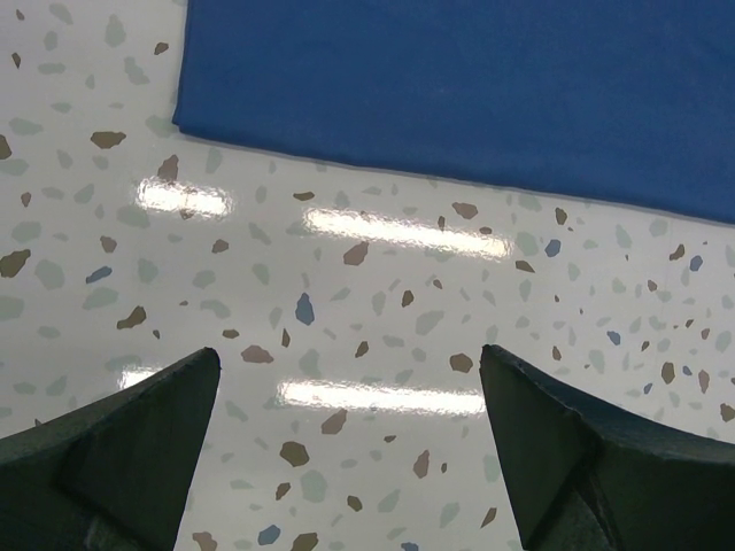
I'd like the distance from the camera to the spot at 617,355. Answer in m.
Approximately 0.371 meters.
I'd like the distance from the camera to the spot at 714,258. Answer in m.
Approximately 0.396 meters.
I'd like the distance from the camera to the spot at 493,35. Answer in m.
Approximately 0.333 meters.
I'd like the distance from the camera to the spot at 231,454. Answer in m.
Approximately 0.298 meters.
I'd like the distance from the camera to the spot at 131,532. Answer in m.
Approximately 0.092 meters.
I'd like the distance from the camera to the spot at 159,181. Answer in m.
Approximately 0.284 meters.
